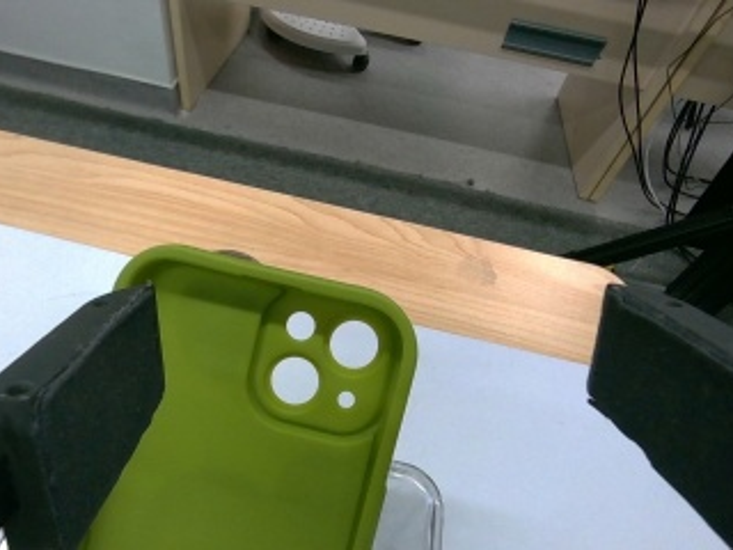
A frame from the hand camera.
If you stretched a string from the spot at pixel (271, 95) straight to the case at (271, 457), how long would it be (m)?

About 1.57 metres.

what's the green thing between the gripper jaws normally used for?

it's used to protect a phone from scratches and drops.

Guess how far the spot at pixel (17, 40) is from the lens. In m, please.

About 1.29 metres.

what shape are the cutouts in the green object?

round, like circles

what depth is the case at (271, 457) at
In m, please.

About 0.13 metres.

Tell me the distance between the spot at pixel (56, 83) and the spot at pixel (342, 315). In m, please.

About 1.63 metres.

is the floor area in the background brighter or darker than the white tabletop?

darker than the tabletop

